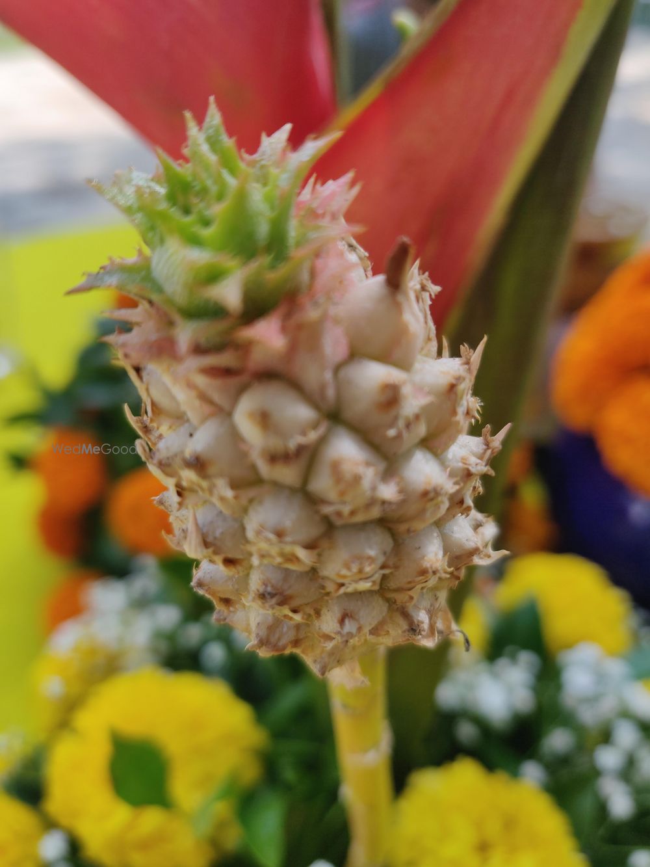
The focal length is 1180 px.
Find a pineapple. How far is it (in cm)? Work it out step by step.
Pixel: (298, 403)
Endpoints: (190, 117), (389, 642)
Span in the image = sqrt((389 - 190)**2 + (642 - 117)**2) = 561 px
Physical span ~ 9.8 cm
Distance = focal length * physical span / span in the image = 1180 * 9.8 / 561 = 20.6 cm
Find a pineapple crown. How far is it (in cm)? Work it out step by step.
Pixel: (225, 224)
Endpoints: (75, 289), (350, 179)
Span in the image = sqrt((350 - 75)**2 + (289 - 179)**2) = 296 px
Physical span ~ 5.1 cm
Distance = focal length * physical span / span in the image = 1180 * 5.1 / 296 = 20.3 cm
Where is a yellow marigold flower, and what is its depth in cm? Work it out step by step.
Pixel: (569, 601)
Endpoints: (506, 568), (632, 635)
Span in the image = sqrt((632 - 506)**2 + (635 - 568)**2) = 143 px
Physical span ~ 4.7 cm
Distance = focal length * physical span / span in the image = 1180 * 4.7 / 143 = 38.8 cm
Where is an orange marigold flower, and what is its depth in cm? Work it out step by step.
Pixel: (138, 513)
Endpoints: (127, 473), (148, 553)
Span in the image = sqrt((148 - 127)**2 + (553 - 473)**2) = 83 px
Physical span ~ 2.9 cm
Distance = focal length * physical span / span in the image = 1180 * 2.9 / 83 = 41.2 cm
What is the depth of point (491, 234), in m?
0.273
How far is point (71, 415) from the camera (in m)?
0.454
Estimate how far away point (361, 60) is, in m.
0.404
